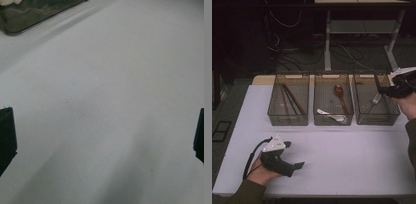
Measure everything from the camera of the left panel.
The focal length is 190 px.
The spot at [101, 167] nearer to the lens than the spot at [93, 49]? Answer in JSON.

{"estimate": true}

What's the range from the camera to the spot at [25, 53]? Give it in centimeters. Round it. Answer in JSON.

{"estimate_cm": 18}

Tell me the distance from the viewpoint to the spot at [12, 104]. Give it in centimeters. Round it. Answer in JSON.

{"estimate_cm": 14}

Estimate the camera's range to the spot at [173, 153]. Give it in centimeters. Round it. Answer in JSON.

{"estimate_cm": 14}

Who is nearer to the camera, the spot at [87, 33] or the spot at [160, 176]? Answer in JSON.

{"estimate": "spot at [160, 176]"}

